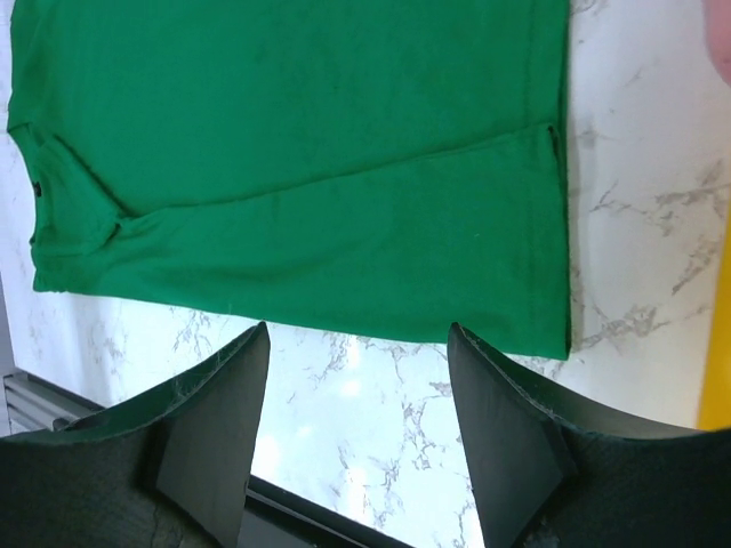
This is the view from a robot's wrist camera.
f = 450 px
Prompt: How much farther from the camera is the spot at column 306, row 530 than the spot at column 559, row 215? Answer in millimeters.
Response: 142 mm.

Prompt: Which is farther out, the spot at column 34, row 472 or the spot at column 83, row 103?
Response: My answer is the spot at column 83, row 103.

Prompt: Do you think the spot at column 404, row 404 or the spot at column 239, row 314 is closer to the camera?
Response: The spot at column 404, row 404 is nearer.

Prompt: distance from camera to the spot at column 149, row 30? Answer in millimeters.
Response: Roughly 363 mm from the viewpoint.

Prompt: Checking: how far is the spot at column 306, row 530 from the spot at column 559, row 215? Answer in millimeters.
Response: Roughly 295 mm in a straight line.

